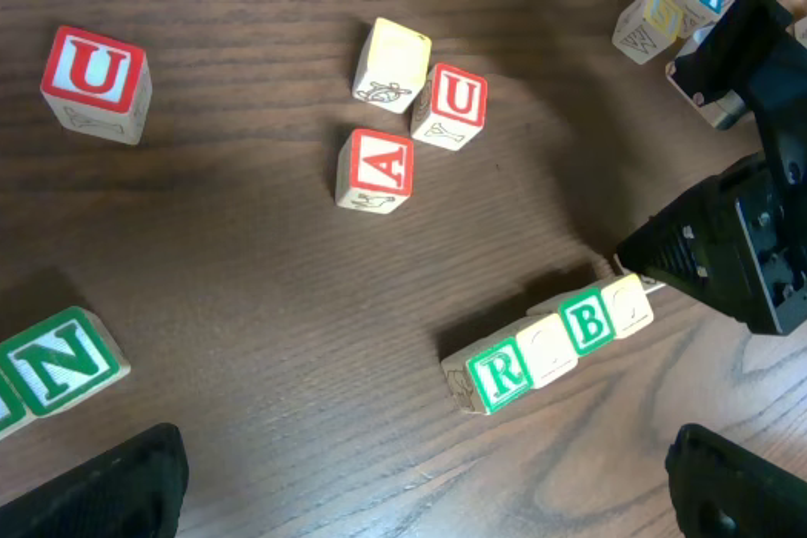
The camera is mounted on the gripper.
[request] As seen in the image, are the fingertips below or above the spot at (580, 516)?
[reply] Above
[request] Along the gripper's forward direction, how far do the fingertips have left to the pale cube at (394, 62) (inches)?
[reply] 7.7 inches
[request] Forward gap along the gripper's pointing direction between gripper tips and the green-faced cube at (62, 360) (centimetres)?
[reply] 7.2 centimetres
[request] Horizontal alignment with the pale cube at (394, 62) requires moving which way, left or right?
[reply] Left
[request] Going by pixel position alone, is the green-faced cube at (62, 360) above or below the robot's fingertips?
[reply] Above
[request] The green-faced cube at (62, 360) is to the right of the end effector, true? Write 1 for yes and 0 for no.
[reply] 0
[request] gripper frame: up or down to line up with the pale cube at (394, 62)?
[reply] Up
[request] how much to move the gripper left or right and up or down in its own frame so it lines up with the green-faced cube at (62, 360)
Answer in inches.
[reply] Left 5.0 inches, then down 1.2 inches
